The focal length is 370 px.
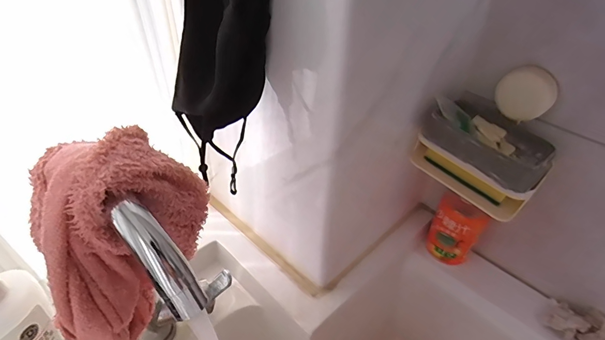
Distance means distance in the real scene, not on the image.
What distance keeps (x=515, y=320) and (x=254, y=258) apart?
0.349m

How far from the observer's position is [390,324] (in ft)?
2.051

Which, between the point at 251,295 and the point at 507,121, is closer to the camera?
the point at 507,121

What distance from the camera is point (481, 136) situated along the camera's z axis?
41.5 cm

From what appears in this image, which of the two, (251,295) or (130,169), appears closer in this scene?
(130,169)

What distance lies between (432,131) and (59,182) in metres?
0.342

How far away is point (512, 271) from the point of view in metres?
0.515

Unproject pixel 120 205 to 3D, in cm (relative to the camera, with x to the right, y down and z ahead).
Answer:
(-10.8, 2.1, 21.9)

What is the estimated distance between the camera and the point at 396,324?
622 millimetres

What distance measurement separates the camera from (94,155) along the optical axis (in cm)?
21.1

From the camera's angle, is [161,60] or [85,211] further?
[161,60]

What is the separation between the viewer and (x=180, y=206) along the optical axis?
0.252 m

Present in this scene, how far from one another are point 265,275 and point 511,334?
0.327 metres

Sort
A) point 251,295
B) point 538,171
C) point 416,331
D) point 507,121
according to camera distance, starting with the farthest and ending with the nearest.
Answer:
point 416,331, point 251,295, point 507,121, point 538,171

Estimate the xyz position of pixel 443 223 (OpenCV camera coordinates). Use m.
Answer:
(0.189, 0.072, 0.493)

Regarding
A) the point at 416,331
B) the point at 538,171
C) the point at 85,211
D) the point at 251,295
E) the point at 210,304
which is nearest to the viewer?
the point at 85,211

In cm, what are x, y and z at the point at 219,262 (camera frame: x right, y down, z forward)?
(-12.1, 13.5, 53.7)

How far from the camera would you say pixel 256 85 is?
34.5cm

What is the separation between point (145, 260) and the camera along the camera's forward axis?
213 mm

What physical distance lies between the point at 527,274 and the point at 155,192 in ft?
1.621

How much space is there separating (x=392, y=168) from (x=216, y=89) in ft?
1.104

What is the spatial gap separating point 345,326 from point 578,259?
0.365m

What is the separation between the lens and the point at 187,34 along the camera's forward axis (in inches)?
12.41
